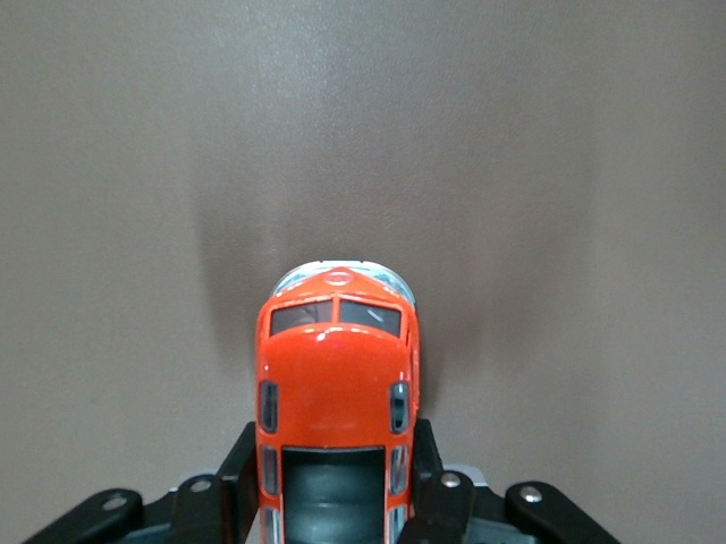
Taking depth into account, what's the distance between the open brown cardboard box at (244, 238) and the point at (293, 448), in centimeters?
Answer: not in the image
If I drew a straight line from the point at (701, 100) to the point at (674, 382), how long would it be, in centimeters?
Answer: 10.4 cm
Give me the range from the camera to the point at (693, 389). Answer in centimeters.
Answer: 16.8 cm
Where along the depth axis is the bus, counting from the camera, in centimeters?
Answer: 11.8 cm
